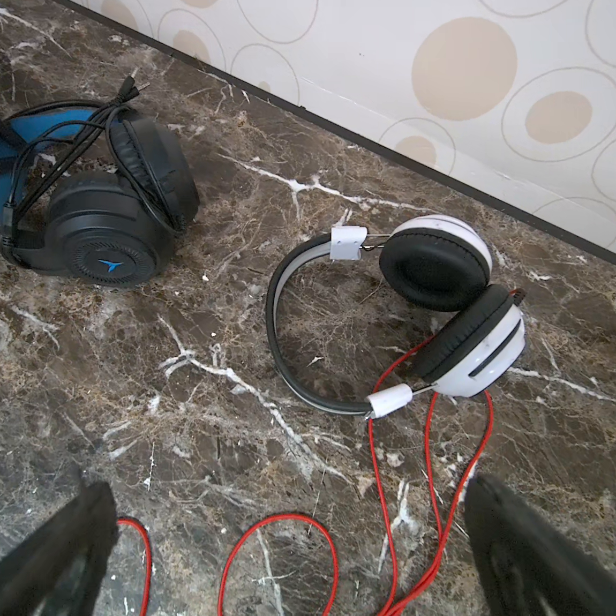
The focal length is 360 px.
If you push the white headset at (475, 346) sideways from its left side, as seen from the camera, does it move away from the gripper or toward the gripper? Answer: Away from the gripper.
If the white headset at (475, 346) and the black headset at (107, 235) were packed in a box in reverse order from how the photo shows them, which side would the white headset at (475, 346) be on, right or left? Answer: Left.
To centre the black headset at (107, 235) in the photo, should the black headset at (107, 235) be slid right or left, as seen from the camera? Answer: Right.
